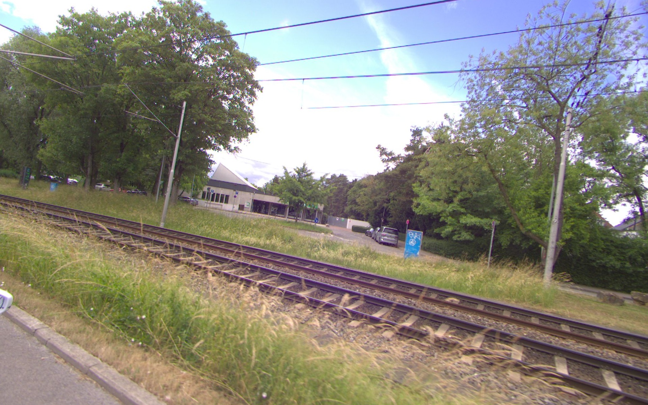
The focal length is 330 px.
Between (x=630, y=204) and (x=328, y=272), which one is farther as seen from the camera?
(x=630, y=204)

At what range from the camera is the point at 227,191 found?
74.0 meters

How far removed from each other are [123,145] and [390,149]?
29878 millimetres

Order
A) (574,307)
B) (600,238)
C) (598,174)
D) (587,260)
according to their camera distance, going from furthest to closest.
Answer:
1. (598,174)
2. (587,260)
3. (600,238)
4. (574,307)

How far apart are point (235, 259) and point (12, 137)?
149ft

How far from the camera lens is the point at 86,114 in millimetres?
29285

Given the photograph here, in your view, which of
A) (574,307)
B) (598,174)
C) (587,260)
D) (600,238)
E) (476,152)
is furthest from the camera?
(598,174)

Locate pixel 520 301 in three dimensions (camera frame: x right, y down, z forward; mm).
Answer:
(6539, 2920, 11179)

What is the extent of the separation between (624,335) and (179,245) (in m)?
13.0

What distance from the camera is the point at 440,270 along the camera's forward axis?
50.6ft

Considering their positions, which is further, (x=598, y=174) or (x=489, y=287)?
(x=598, y=174)

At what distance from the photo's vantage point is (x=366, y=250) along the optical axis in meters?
17.8

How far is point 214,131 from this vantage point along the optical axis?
24.9 meters

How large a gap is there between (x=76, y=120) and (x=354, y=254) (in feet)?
90.6

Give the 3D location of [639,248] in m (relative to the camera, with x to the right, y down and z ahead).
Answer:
(22.42, 2.57, 23.79)

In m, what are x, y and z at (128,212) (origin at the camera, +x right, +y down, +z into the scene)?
(-15.24, 0.06, 25.81)

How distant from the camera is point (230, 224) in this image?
71.0ft

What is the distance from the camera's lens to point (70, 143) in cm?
2929

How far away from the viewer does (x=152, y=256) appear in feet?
31.9

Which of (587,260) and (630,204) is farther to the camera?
(630,204)

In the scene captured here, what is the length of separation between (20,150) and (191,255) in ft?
141

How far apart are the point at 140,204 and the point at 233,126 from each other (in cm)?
1037

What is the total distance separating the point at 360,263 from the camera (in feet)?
48.8
